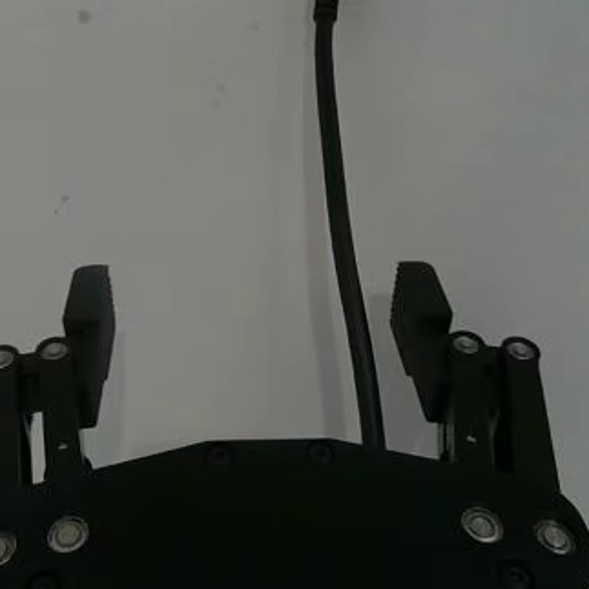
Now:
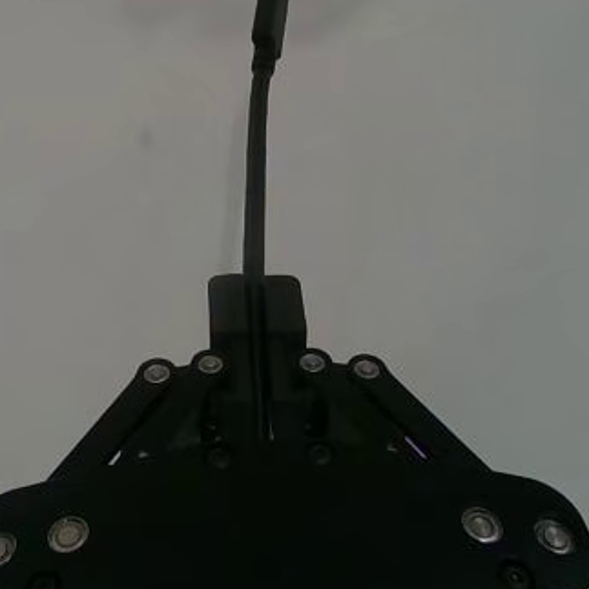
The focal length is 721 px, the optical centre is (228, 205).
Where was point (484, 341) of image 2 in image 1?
[479, 224]
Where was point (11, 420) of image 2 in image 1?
out of view
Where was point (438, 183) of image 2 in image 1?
[424, 31]
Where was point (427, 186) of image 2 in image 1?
[410, 36]
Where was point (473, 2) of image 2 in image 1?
out of view
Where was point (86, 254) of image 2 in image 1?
[13, 141]
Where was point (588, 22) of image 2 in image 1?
out of view
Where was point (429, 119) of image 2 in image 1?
out of view
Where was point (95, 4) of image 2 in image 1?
out of view
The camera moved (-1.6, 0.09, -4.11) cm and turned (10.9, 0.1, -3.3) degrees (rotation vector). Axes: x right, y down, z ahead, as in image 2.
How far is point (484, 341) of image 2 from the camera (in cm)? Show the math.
In image 1: (479, 224)
Lens distortion: small
Corrected for the turn = (479, 224) rotated by (-10.9, -0.1, 3.3) degrees = (478, 378)
Parallax in y = 378 - 341 = 37 px
Pixels from centre = 378 - 205 = 173 px
Depth = (focal length * move down - pixels from centre * move ahead) / parallax = (721 * 0.09 - 173 * (-4.11)) / 37 = (64.89 - (-711.03)) / 37 = 775.92 / 37 = 21.0 cm
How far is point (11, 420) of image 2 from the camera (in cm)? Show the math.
In image 1: out of view, so can't triangulate
Depth ~ 25.4 cm
